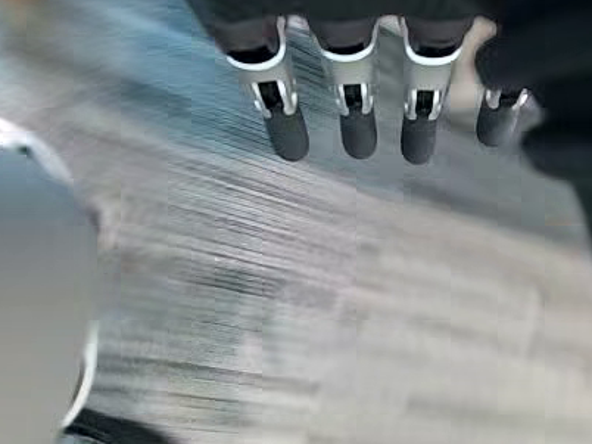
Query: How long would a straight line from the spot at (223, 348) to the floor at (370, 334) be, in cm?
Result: 19.9
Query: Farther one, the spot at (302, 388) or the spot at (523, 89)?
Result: spot at (302, 388)
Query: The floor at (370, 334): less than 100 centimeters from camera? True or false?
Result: true
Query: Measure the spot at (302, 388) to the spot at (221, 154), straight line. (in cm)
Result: 32.6
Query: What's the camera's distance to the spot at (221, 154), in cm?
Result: 57.2
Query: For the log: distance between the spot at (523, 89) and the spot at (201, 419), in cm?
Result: 60.2
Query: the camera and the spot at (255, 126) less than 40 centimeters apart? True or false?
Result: false
